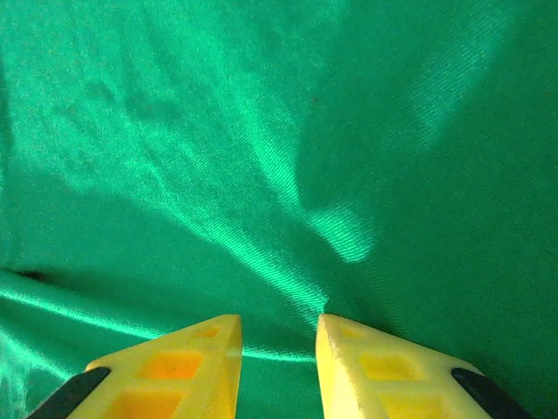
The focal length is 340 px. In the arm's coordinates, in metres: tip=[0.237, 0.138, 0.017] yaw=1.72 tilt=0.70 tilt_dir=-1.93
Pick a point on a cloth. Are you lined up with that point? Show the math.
Cloth: at (277, 163)
Going straight down, the gripper lands at: (296, 322)
Error right in the picture ~ -0.006 m
Error up in the picture ~ 0.046 m
Picture right, in the arm's axes = (cos(yaw), sin(yaw)) = (cos(1.72), sin(1.72)) = (-0.149, 0.989)
Picture up, in the arm's axes = (-sin(yaw), cos(yaw)) = (-0.989, -0.149)
Move = error right * picture right + error up * picture up = -0.006 * (-0.149, 0.989) + 0.046 * (-0.989, -0.149) = (-0.045, -0.013) m
New position = tip + move = (0.237, 0.138) + (-0.045, -0.013) = (0.192, 0.125) m
Distance to move = sqrt((-0.045)**2 + (-0.013)**2) = 0.047 m
Lined up (within 0.02 m)? 0.047 >= 0.02, so no
